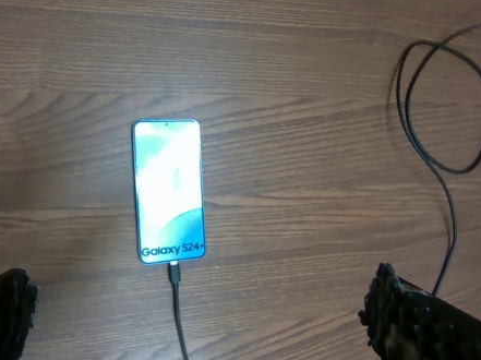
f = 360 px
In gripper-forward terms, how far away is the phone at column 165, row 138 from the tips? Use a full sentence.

The gripper's remaining advance to be level with the phone at column 165, row 138 is 30.0 cm.

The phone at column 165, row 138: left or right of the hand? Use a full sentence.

To line up with the phone at column 165, row 138, the gripper must shift left.

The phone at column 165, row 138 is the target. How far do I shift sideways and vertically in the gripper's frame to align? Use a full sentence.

In gripper coordinates, pointing the fingers straight at the phone at column 165, row 138 calls for a shift of 4.6 cm left and 7.7 cm down.

